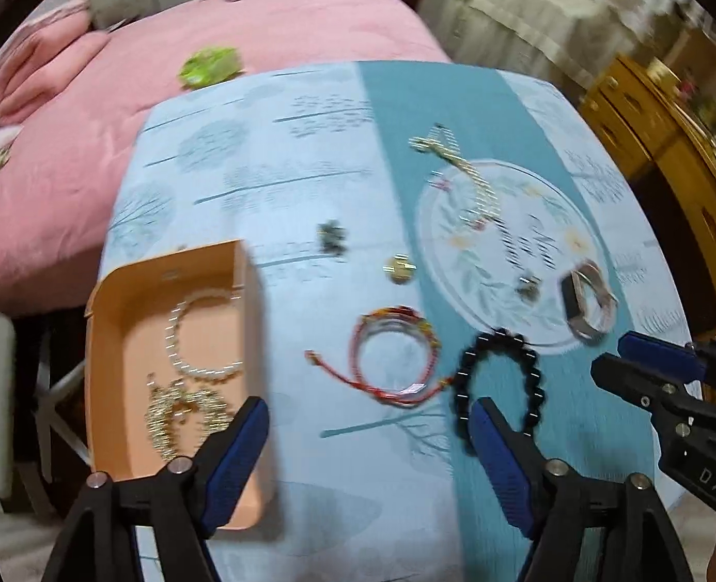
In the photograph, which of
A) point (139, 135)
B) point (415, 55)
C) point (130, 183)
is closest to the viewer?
point (130, 183)

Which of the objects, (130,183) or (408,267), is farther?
(130,183)

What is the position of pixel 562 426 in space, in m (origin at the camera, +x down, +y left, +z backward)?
(0.105, -0.164, -0.199)

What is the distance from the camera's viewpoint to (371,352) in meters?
0.218

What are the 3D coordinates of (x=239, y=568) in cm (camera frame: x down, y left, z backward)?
(19.7, 8.9, -15.1)

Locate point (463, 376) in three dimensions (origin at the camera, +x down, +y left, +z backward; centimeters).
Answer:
(5.7, -7.2, -20.4)

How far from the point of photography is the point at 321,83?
1.126 feet

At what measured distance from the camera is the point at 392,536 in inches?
6.63

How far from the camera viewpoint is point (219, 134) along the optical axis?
30.4 cm

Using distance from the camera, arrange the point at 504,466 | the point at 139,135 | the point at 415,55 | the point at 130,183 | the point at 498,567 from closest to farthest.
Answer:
the point at 504,466 < the point at 498,567 < the point at 130,183 < the point at 139,135 < the point at 415,55

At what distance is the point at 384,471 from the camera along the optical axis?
0.613 feet

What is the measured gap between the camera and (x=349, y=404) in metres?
0.204

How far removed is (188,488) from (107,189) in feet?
2.109

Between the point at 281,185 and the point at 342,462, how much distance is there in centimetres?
23.3

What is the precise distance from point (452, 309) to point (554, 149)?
282mm

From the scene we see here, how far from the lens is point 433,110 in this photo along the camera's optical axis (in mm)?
328

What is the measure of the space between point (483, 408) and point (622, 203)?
0.397 m

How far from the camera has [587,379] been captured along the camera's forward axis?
0.213 metres

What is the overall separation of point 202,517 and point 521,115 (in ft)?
1.602

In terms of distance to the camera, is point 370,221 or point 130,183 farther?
point 130,183

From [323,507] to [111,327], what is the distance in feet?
0.688

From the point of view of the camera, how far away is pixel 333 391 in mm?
207

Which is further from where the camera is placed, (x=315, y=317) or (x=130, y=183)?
(x=130, y=183)
